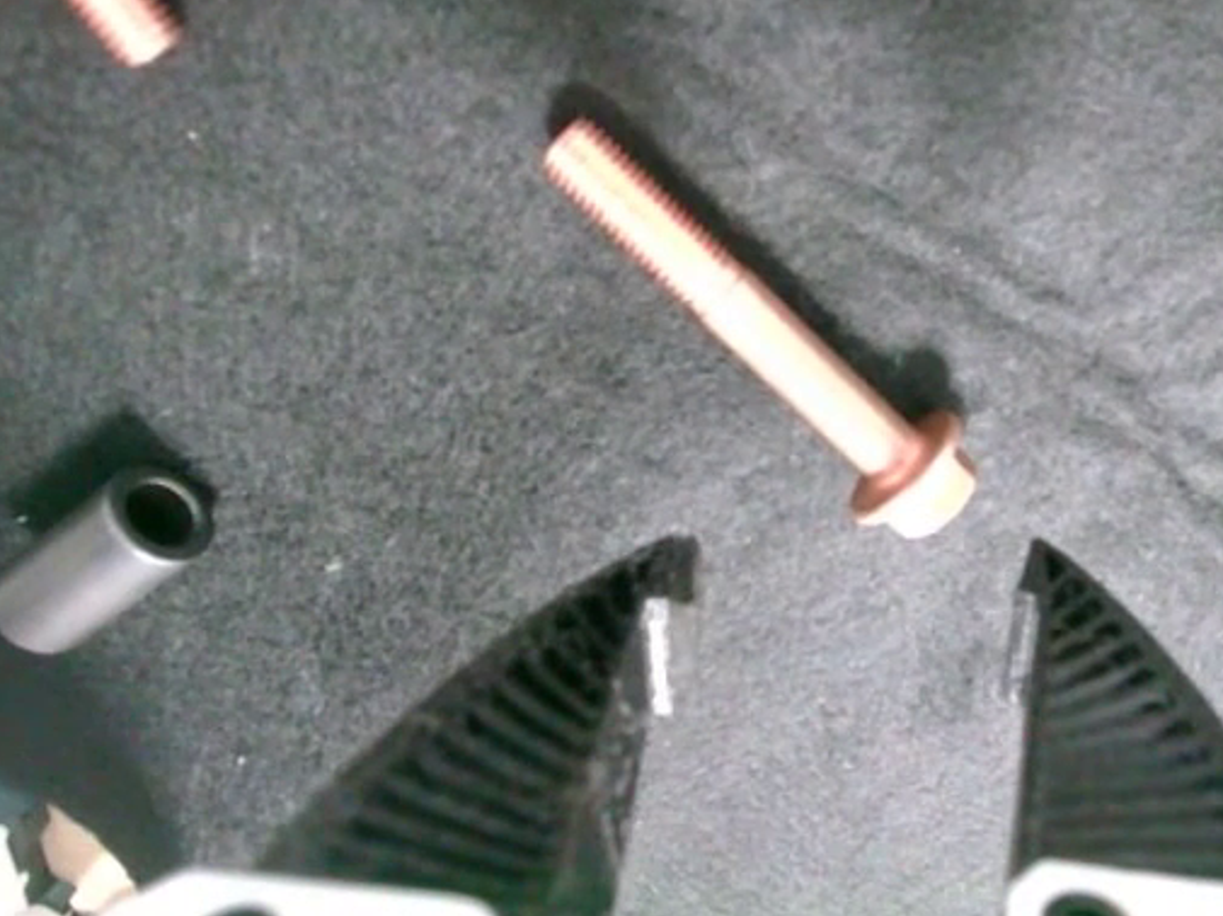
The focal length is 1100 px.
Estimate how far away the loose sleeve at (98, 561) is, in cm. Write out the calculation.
Actual span ≈ 1.9 cm
Endpoints: (63, 518), (133, 604)
Apparent span = √((133 − 63)² + (604 − 518)²) = 111 px
Distance from the camera = focal length × actual span ÷ apparent span = 1100 × 1.9 ÷ 111 = 18.8 cm
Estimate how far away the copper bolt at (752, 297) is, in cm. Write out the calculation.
Actual span ≈ 7.8 cm
Endpoints: (595, 124), (951, 517)
Apparent span = √((951 − 595)² + (517 − 124)²) = 530 px
Distance from the camera = focal length × actual span ÷ apparent span = 1100 × 7.8 ÷ 530 = 16.2 cm
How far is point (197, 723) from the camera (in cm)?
20.7
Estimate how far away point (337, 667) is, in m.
0.199
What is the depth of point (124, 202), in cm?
15.8
